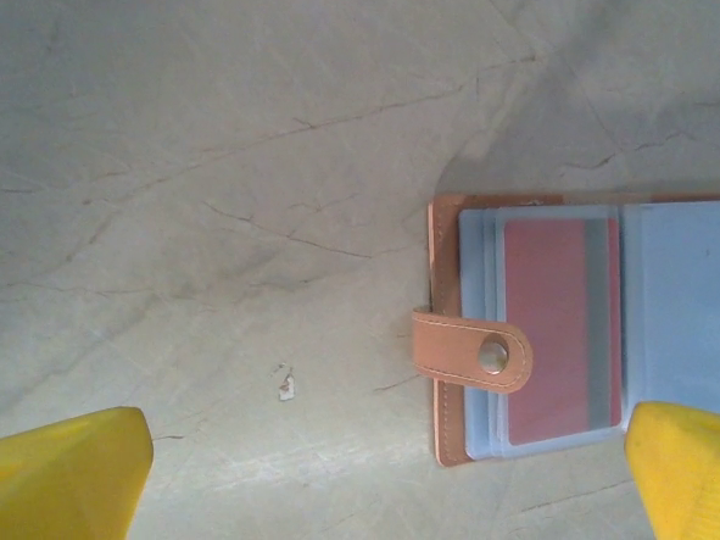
Input: Does the part of the card holder near <597, 322> lie within pixel columns width / 2 to width?
Output: yes
Input: Does dragging the reddish credit card near <553, 328> rightward take it away from the middle of the image?
Output: yes
Input: If the reddish credit card near <553, 328> were pushed directly toward the centre of the photo, which way would it move in the image, right or left?
Output: left
